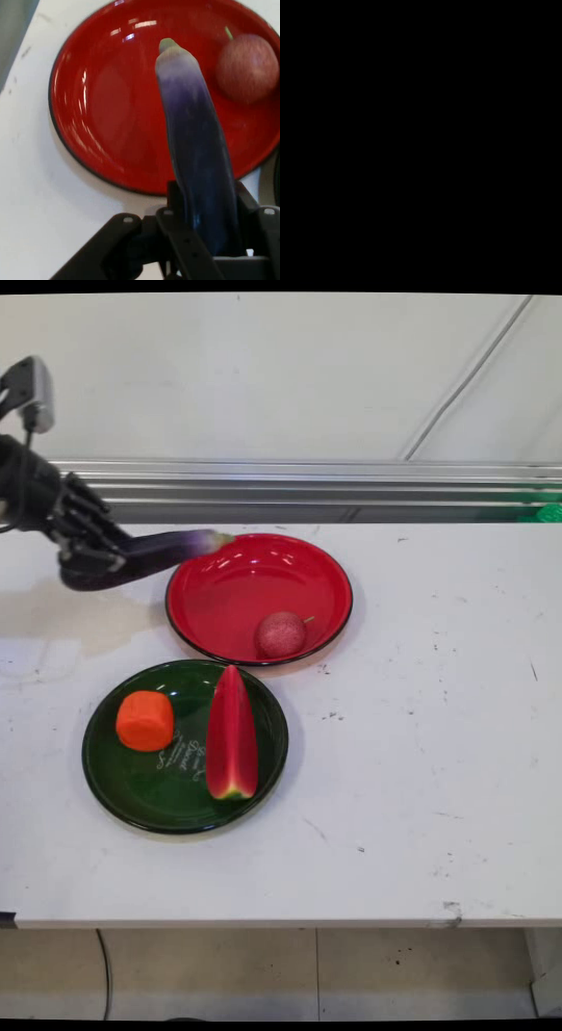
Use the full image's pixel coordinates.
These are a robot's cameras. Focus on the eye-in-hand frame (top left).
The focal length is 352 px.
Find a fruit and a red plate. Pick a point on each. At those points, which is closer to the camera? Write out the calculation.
Fruit: at (247, 68), depth ≈ 32.6 cm
Red plate: at (101, 111), depth ≈ 38.1 cm
Depths: 32.6 < 38.1
Closer: fruit
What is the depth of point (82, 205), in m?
0.344
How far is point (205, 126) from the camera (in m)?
0.157
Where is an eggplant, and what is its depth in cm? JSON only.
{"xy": [196, 158], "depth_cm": 15.5}
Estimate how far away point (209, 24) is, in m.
0.402
